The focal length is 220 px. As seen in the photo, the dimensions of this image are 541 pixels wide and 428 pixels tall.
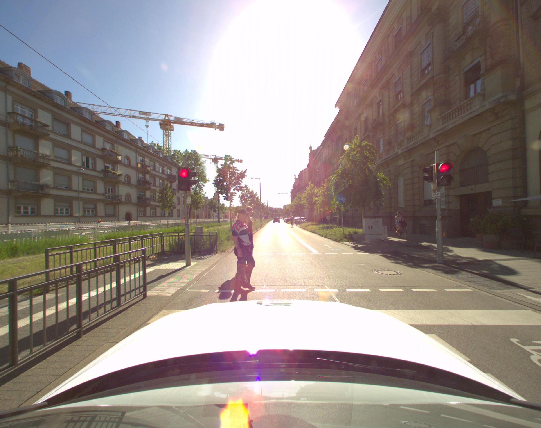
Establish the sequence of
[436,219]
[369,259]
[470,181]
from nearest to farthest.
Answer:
[369,259] < [470,181] < [436,219]

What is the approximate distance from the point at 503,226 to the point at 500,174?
2952 mm

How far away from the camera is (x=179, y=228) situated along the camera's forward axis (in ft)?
86.1

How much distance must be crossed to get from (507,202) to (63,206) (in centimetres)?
3890

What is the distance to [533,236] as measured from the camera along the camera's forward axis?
7.08m

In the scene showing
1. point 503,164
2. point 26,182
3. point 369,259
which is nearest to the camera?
point 369,259

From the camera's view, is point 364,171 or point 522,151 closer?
point 522,151

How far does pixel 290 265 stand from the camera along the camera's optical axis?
7.15m

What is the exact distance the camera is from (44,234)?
1322 centimetres

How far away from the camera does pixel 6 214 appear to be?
20.3 m

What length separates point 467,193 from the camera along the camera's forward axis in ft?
40.6

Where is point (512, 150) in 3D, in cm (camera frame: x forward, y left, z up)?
(946, -1052, 271)

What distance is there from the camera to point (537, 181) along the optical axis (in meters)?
8.73

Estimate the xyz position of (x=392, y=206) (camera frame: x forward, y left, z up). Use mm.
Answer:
(19716, -11031, 616)

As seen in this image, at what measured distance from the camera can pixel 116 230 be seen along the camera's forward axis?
63.3 ft

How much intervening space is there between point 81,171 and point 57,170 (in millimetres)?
3071

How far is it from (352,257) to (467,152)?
10071 millimetres

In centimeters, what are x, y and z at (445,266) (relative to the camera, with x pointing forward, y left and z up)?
(654, -529, -156)

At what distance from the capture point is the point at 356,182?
1475 centimetres

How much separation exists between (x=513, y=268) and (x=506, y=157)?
22.0ft

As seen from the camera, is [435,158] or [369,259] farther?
[435,158]

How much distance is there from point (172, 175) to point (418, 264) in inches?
2185

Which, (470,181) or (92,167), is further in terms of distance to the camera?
(92,167)
